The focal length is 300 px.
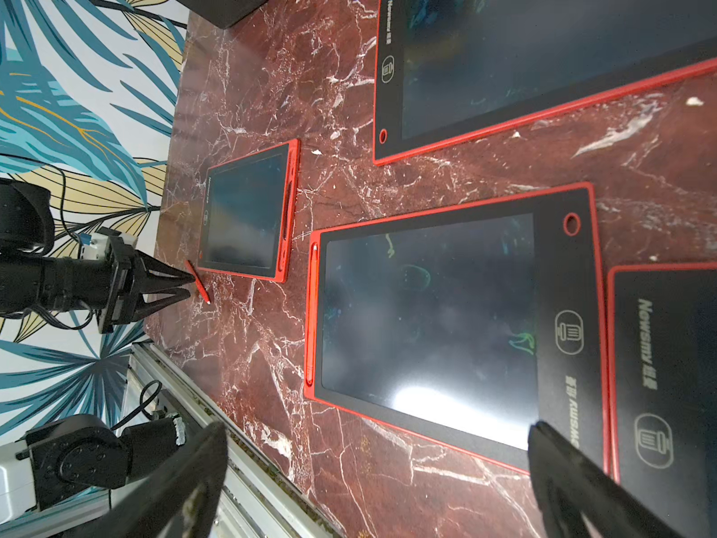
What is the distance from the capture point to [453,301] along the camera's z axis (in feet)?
0.633

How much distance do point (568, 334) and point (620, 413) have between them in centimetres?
3.7

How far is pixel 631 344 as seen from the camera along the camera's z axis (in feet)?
0.437

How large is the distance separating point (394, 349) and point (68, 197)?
2.184 ft

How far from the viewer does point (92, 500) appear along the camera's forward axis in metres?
0.622

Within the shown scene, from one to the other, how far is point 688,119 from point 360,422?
0.256 metres

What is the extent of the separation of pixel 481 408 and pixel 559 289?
0.078 meters

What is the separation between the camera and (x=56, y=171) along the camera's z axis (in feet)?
1.809

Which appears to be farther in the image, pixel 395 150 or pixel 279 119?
pixel 279 119

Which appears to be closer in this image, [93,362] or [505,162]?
[505,162]

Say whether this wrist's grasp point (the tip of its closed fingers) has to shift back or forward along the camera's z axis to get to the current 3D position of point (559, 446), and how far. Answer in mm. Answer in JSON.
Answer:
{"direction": "back", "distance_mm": 18}

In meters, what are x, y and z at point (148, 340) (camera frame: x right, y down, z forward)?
(-0.446, 0.141, 0.673)

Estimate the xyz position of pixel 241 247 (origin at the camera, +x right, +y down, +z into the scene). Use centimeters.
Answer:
(-14.4, -2.5, 38.4)

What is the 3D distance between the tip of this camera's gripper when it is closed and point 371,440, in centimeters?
15.5

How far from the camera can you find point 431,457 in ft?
0.652

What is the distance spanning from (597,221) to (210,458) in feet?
0.616

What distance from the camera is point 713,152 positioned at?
12.2 centimetres

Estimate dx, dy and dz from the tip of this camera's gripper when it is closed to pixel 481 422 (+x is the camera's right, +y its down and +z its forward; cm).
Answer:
(6.7, 3.5, 8.0)

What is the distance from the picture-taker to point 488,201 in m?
0.184

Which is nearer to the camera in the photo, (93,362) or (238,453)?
(238,453)

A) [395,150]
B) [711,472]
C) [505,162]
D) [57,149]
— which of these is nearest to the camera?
[711,472]

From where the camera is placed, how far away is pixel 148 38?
62.0 cm

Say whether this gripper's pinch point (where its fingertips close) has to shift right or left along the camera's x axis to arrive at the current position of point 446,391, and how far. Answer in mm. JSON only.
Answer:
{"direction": "right", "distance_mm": 51}

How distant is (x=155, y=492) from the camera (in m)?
0.071

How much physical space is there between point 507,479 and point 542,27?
0.799 ft

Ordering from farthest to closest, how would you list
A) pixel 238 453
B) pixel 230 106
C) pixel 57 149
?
pixel 57 149 > pixel 230 106 > pixel 238 453

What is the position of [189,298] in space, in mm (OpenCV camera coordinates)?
(-262, 42, 488)
